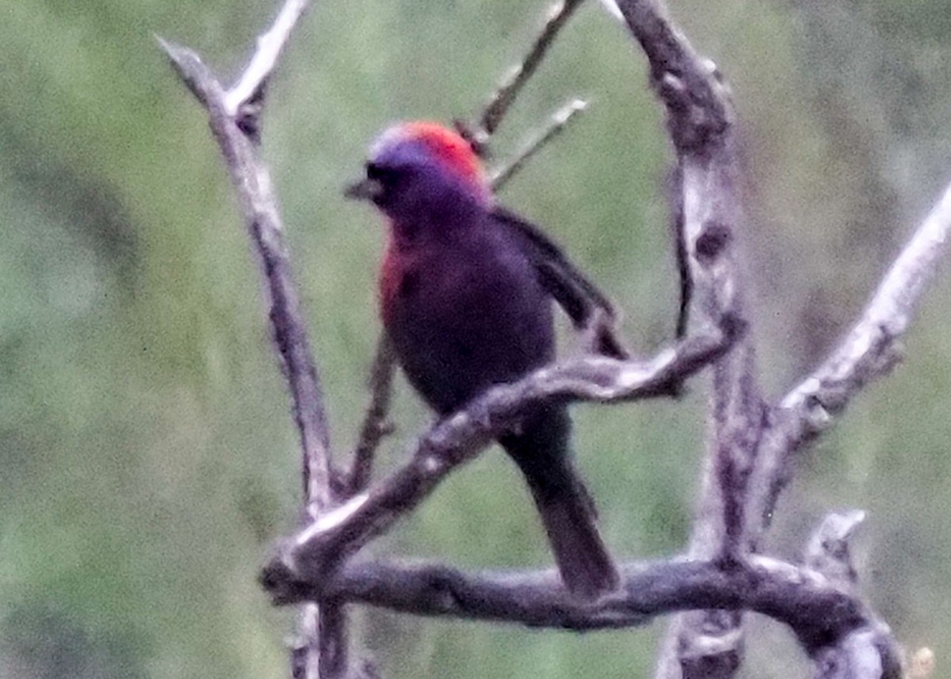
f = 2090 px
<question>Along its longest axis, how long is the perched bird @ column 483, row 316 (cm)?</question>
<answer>Approx. 13.2 centimeters</answer>
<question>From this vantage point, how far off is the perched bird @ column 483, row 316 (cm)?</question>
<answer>Approx. 53.7 centimeters</answer>
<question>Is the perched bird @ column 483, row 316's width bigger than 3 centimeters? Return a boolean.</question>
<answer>True</answer>
